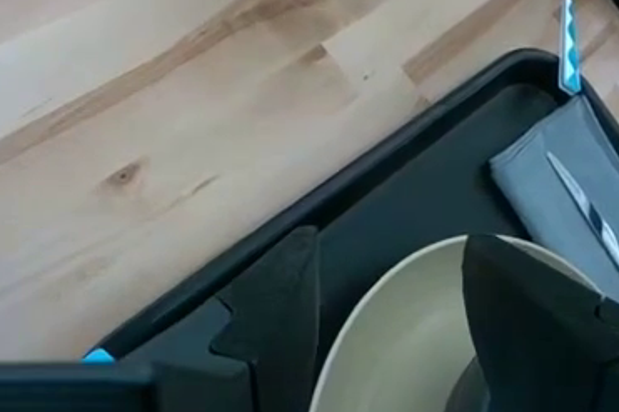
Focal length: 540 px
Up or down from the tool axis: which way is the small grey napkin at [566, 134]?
down
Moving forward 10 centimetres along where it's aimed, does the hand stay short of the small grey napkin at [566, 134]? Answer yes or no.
yes
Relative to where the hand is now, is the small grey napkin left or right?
right
